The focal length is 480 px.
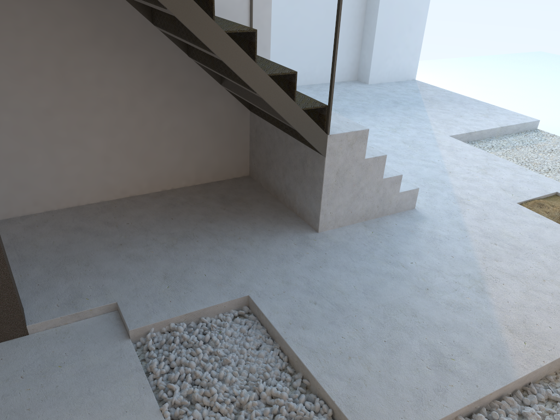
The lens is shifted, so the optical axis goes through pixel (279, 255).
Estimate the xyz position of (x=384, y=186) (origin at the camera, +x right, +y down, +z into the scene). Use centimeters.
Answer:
(78, -52, 362)

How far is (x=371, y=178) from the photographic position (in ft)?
11.5

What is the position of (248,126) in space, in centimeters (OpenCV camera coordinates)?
(-27, -110, 410)

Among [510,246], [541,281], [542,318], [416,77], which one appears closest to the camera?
[542,318]

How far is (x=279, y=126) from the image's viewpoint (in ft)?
11.9

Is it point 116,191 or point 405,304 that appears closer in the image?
point 405,304

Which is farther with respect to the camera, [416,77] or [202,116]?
[416,77]

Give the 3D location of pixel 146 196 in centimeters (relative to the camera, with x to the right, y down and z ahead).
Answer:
(-108, -48, 391)

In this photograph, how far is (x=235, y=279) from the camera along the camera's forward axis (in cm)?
299

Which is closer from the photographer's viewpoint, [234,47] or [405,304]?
[234,47]

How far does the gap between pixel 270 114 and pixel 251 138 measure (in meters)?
0.94

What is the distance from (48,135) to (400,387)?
9.33 ft

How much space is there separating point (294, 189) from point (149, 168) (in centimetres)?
119

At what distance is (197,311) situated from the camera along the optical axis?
2.73 meters

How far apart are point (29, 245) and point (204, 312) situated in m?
1.38

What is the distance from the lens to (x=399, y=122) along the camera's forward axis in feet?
19.3

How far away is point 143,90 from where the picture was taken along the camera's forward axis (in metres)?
3.54

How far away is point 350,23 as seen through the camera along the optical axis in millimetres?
7150

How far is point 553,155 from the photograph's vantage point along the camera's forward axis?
17.9 feet

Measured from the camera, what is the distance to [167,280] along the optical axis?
9.69ft

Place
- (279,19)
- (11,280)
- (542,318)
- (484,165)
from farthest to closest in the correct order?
(279,19) → (484,165) → (542,318) → (11,280)

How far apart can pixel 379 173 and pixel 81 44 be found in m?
2.22

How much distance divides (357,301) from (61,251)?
195cm
